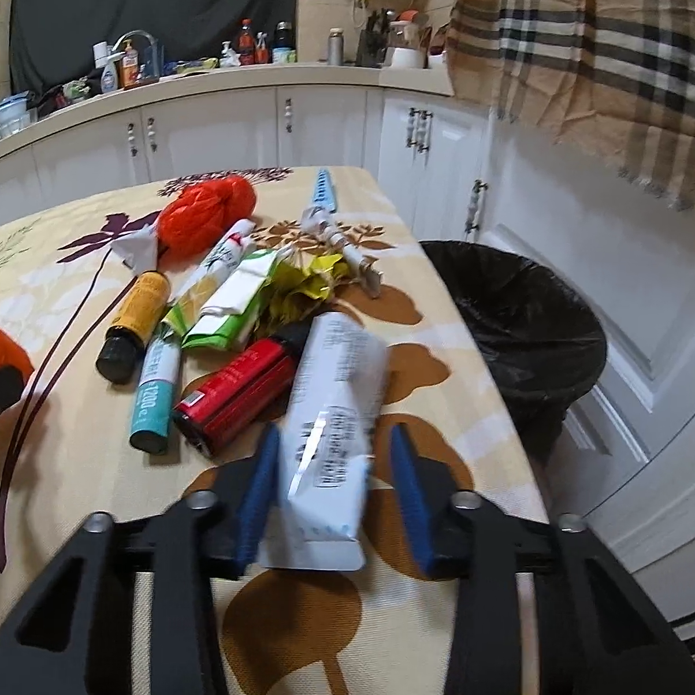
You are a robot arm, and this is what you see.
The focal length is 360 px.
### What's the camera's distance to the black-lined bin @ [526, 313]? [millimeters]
That's 438 mm.

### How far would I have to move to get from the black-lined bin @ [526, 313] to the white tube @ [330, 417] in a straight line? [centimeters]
Looks like 42.3 cm.

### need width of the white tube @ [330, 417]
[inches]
Just about 1.2 in.

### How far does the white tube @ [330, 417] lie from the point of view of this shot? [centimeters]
The white tube @ [330, 417] sits about 11.1 cm away.

